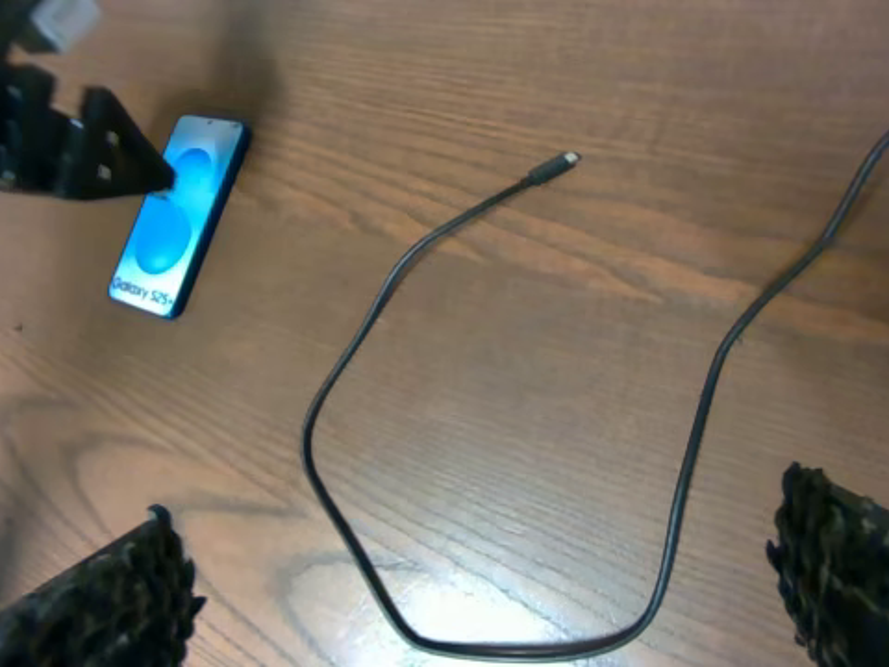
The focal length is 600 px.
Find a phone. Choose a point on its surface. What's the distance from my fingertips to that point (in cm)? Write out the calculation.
Where the fingertips would meet: pixel (459, 551), depth ≈ 9.5 cm
Phone: pixel (204, 151), depth ≈ 45.0 cm
Ahead = object depth − fingertip depth = 45.0 − 9.5 = 35.5 cm
Right of the fingertips ≈ -19.3 cm
Down from the fingertips ≈ -17.0 cm
Total distance = √(ahead² + right² + down²) = √(35.5² + (-19.3)² + (-17.0)²) = 43.8 cm
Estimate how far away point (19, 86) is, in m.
0.316
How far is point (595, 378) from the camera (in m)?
0.324
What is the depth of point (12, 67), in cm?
32.3
